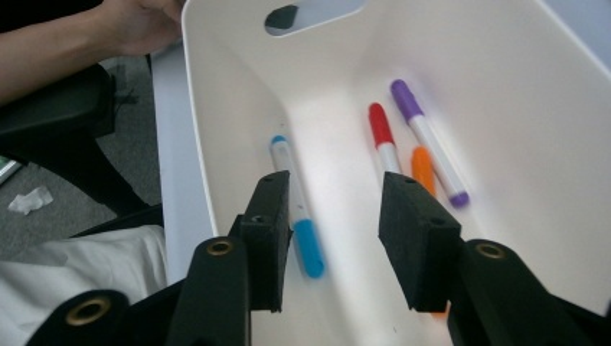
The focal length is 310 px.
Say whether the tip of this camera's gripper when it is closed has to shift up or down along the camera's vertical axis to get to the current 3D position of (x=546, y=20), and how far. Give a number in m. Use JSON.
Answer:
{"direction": "up", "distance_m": 0.085}

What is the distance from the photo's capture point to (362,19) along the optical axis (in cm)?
25.8

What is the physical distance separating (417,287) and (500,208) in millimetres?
205

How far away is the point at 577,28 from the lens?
1.072ft

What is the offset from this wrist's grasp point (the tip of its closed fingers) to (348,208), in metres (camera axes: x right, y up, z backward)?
(0.028, -0.024, -0.158)

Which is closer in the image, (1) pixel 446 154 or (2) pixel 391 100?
(1) pixel 446 154

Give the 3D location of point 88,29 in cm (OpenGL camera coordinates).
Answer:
(-21.9, 14.5, -31.5)

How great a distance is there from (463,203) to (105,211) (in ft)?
3.86

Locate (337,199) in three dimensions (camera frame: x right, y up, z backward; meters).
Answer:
(0.029, -0.023, -0.274)

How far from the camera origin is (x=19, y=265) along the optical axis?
0.33 m

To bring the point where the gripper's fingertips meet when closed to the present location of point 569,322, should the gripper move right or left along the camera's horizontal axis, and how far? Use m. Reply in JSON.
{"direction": "right", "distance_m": 0.035}

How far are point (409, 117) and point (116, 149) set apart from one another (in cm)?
122.5

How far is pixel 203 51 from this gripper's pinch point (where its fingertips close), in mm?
147

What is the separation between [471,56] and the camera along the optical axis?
0.22m

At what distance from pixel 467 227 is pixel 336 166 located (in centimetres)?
11.9

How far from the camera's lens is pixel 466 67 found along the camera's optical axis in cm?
23.3

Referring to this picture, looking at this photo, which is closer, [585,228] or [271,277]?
[271,277]

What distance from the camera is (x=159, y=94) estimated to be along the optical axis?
36.3 cm

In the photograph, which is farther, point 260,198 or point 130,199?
point 130,199

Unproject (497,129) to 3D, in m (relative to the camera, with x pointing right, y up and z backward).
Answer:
(0.139, 0.032, -0.225)

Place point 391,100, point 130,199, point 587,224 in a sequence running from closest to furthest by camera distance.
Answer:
point 587,224, point 391,100, point 130,199

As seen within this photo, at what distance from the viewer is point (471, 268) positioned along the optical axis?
6.4cm

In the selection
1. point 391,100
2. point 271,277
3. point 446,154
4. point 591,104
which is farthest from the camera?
point 391,100

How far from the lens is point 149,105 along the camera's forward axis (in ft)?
4.17

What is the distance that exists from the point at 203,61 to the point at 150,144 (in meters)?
1.12

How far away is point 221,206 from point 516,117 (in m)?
0.19

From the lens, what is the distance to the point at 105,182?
0.49m
